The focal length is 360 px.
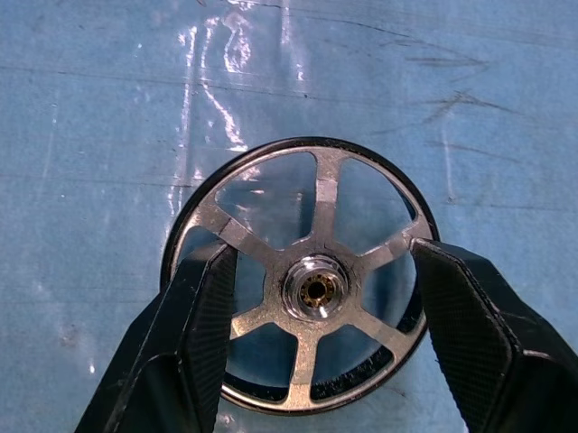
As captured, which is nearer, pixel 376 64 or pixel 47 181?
pixel 47 181

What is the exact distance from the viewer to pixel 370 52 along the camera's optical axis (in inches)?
5.61

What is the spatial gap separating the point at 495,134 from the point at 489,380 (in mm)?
116

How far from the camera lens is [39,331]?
4.26 inches

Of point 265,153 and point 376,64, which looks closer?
point 265,153

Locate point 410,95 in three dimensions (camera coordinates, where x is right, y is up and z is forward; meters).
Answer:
(0.051, 0.050, 0.143)

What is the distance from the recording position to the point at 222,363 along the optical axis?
0.267 feet

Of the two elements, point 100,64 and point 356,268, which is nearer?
point 356,268

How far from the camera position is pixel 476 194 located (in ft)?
0.467

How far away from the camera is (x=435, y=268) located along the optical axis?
9.0cm

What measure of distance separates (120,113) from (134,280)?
0.058 meters

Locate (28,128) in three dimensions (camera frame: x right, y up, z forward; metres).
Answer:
(-0.085, 0.030, 0.116)

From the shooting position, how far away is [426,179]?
139 mm

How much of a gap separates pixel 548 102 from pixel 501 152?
36mm

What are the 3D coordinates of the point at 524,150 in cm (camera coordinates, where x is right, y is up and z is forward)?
(10.2, 2.9, 14.9)

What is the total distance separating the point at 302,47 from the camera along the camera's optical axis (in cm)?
13.8

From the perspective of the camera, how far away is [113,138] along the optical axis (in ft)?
0.394

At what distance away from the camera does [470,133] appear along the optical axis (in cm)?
14.6

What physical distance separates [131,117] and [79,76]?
23 mm

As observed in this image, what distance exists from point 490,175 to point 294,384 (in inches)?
4.44

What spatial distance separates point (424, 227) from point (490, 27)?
4.35 inches
